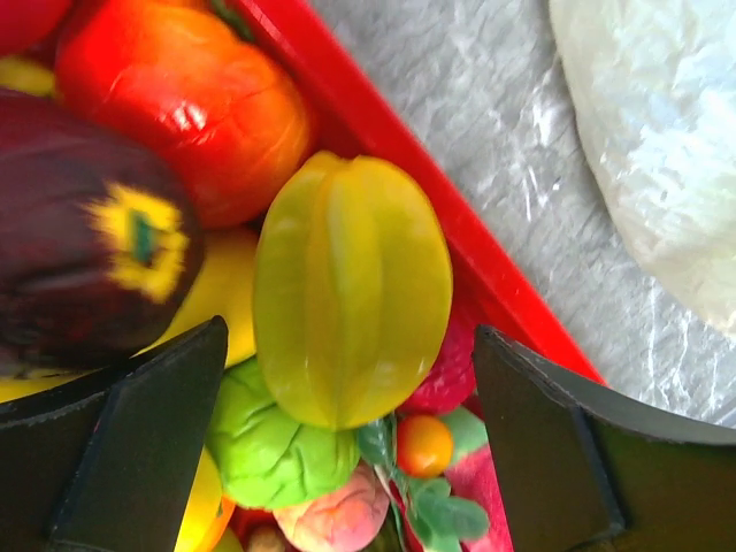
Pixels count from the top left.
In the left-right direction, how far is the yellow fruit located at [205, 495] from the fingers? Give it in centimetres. left 4.3
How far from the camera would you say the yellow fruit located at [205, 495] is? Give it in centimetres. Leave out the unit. 13.8
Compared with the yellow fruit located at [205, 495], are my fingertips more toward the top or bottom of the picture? top
